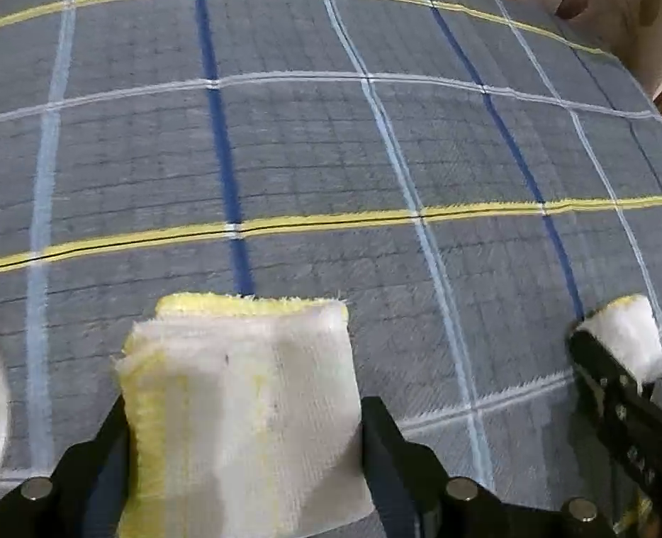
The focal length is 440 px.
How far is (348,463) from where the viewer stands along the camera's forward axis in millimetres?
115

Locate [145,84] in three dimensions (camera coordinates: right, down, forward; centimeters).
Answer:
(-11.3, -12.0, 24.1)

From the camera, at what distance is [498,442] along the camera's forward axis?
0.204 metres

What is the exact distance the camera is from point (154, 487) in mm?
95

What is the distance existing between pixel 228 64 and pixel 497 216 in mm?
199

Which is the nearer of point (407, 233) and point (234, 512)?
point (234, 512)

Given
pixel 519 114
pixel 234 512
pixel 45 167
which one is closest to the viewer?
pixel 234 512

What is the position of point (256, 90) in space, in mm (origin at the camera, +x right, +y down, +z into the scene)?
(-44, -114, 257)

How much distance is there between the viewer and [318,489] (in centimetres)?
11.1

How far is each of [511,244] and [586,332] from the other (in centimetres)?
7.2

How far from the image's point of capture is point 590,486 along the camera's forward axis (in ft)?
0.678

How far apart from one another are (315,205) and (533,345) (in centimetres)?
14.9

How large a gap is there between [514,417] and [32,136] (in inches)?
12.65

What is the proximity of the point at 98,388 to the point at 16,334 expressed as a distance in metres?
0.052

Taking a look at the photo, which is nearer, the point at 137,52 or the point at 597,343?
the point at 597,343

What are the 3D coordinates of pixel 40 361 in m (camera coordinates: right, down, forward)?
(-0.132, 0.043, 0.165)

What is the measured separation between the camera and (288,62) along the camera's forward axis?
0.895 feet

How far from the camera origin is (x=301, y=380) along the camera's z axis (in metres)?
0.116

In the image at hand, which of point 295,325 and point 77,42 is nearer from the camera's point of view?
point 295,325

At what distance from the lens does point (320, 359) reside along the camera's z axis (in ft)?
0.392

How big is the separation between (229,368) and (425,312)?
0.137m

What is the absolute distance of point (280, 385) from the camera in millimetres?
114

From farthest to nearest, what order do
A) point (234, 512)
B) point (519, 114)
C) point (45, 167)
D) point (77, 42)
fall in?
point (519, 114) → point (77, 42) → point (45, 167) → point (234, 512)
